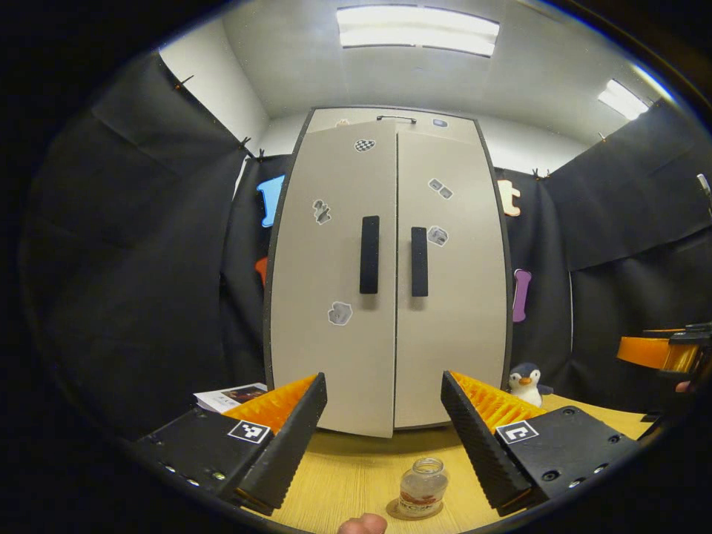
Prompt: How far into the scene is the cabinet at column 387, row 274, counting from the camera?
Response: 14.0 inches.

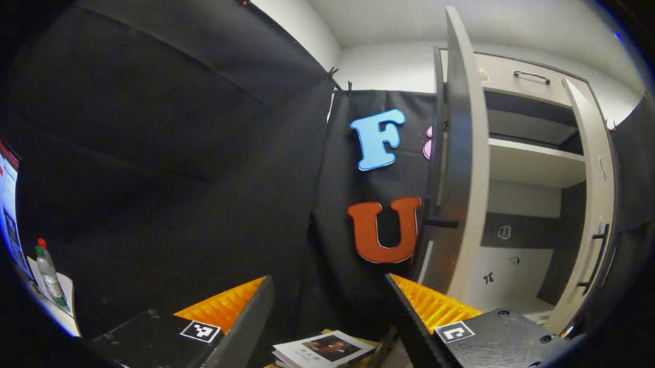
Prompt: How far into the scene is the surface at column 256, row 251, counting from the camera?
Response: 28.4 inches.

